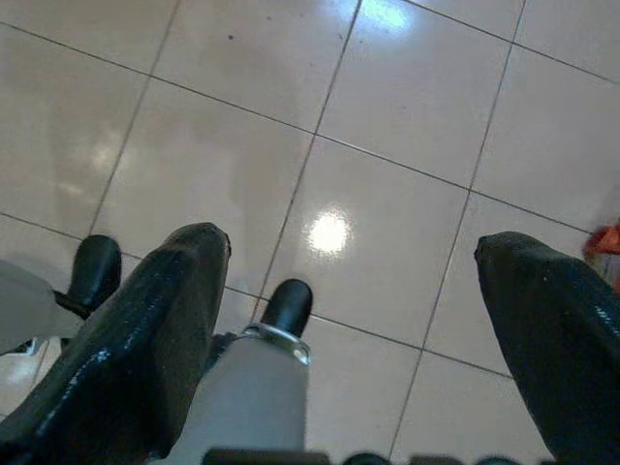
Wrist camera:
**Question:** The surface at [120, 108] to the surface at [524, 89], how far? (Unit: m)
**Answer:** 0.709 m

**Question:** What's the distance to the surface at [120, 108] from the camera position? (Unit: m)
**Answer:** 0.633 m

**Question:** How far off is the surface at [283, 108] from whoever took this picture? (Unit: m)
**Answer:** 0.664 m

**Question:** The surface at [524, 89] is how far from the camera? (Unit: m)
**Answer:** 0.715 m

